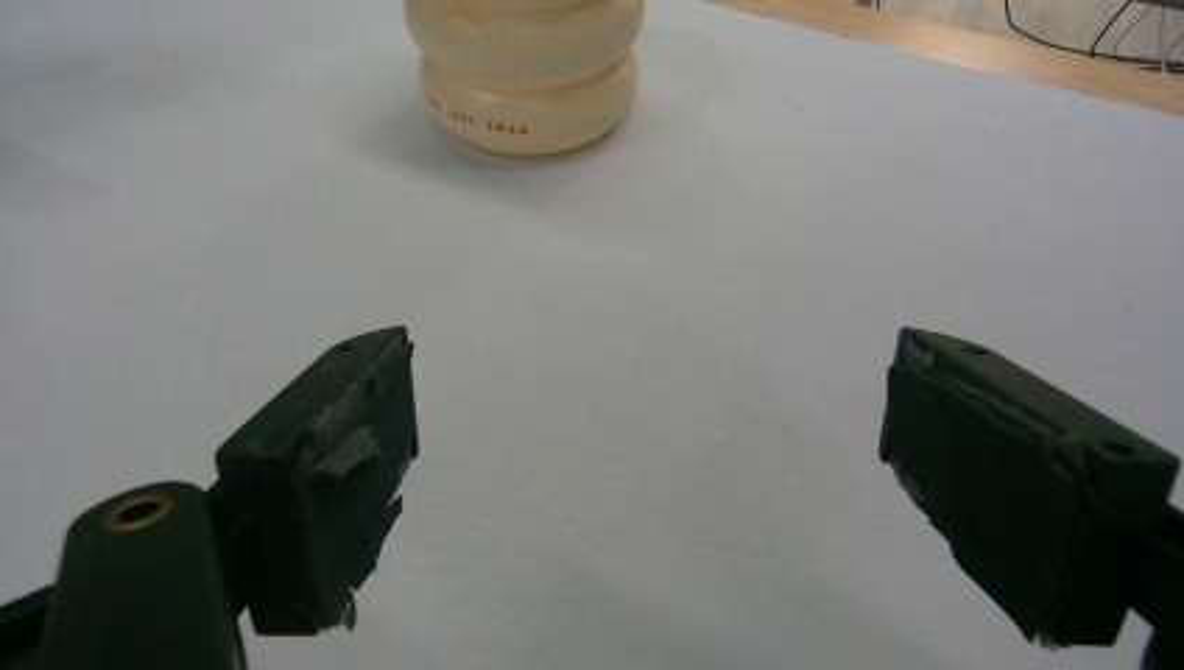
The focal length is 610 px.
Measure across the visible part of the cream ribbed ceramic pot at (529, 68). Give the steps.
Real size ≈ 9.3 cm
Edge pixels: (423, 78), (635, 78)
Size in the image = 635 - 423 = 212 px
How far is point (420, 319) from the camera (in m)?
0.219
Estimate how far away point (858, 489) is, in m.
0.181
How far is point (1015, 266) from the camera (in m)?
0.238
